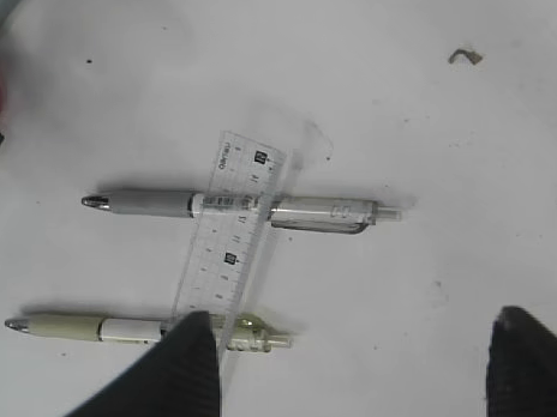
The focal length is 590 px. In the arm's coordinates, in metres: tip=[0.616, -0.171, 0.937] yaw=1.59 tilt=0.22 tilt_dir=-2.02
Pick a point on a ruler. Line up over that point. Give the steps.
Ruler: pixel (234, 231)
Where the gripper would land: (406, 154)
Offset right in the picture ≈ -0.079 m
Offset up in the picture ≈ -0.037 m
Picture right, in the arm's axes = (cos(yaw), sin(yaw)) = (cos(1.59), sin(1.59)) = (-0.019, 1.000)
Picture up, in the arm's axes = (-sin(yaw), cos(yaw)) = (-1.000, -0.019)
Move = offset right · picture right + offset up · picture up = -0.079 · (-0.019, 1.000) + (-0.037) · (-1.000, -0.019) = (0.039, -0.078) m
Goal = tip + move = (0.616, -0.171) + (0.039, -0.078) = (0.655, -0.249) m
Length of the move = √(0.039² + (-0.078)²) = 0.087 m
Lined up to begin with (within 0.02 m)? 0.087 ≥ 0.02, so no
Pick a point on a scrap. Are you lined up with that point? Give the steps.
Scrap: pixel (472, 56)
Where the gripper would land: (406, 154)
Offset right in the picture ≈ 0.025 m
Offset up in the picture ≈ 0.042 m
Picture right, in the arm's axes = (cos(yaw), sin(yaw)) = (cos(1.59), sin(1.59)) = (-0.019, 1.000)
Picture up, in the arm's axes = (-sin(yaw), cos(yaw)) = (-1.000, -0.019)
Move = offset right · picture right + offset up · picture up = 0.025 · (-0.019, 1.000) + 0.042 · (-1.000, -0.019) = (-0.042, 0.024) m
Goal = tip + move = (0.616, -0.171) + (-0.042, 0.024) = (0.574, -0.147) m
Length of the move = √((-0.042)² + 0.024²) = 0.048 m
Lined up (within 0.02 m)? 0.048 ≥ 0.02, so no
